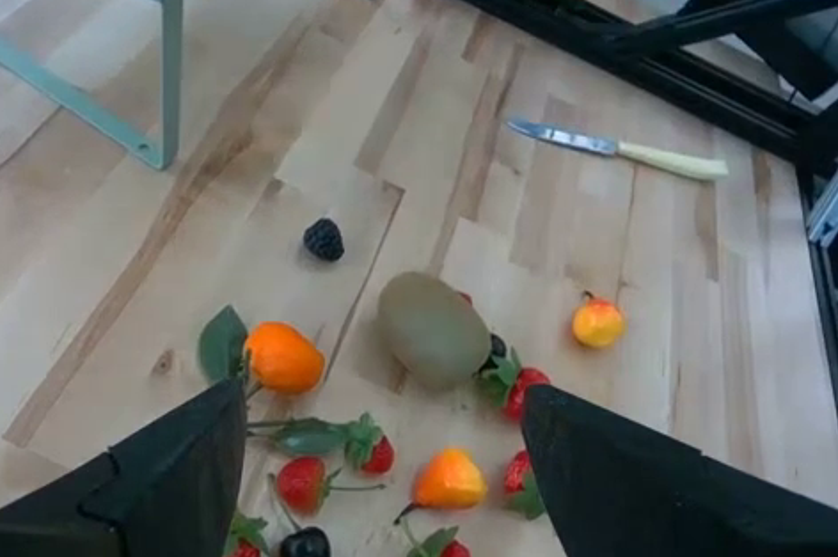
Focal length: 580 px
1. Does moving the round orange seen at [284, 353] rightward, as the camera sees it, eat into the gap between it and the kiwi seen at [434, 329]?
yes
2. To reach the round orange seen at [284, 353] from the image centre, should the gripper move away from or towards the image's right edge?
away from
